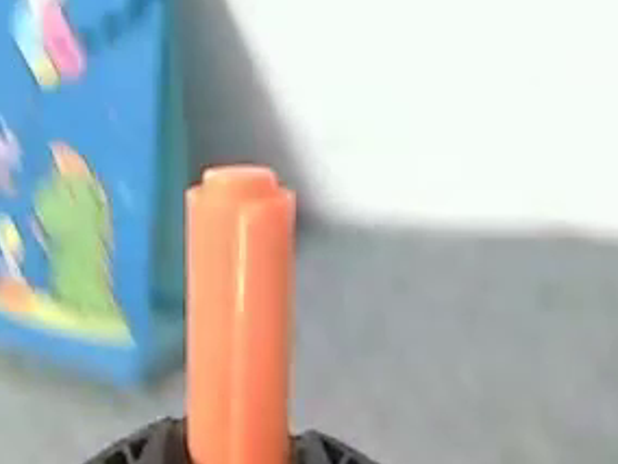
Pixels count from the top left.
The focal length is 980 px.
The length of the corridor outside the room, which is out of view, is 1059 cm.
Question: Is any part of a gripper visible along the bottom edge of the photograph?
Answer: Yes, it is.

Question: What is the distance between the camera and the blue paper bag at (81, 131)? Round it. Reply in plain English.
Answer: 59cm or so.

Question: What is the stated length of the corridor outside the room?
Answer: The stated length of the corridor is 1059 cm.

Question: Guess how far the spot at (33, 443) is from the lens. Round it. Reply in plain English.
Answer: Its depth is about 59cm.

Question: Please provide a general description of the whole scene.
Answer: A glossy orange cylindrical object stands upright in the foreground, with dark gripper parts visible around its base. Behind it, on the left, is a blue bag-like item decorated with colourful shapes. The background consists of a grey surface and a bright white area.

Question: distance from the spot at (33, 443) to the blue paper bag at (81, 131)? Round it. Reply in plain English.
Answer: I get 19cm.

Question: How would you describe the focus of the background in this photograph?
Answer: Blurry and out of focus.

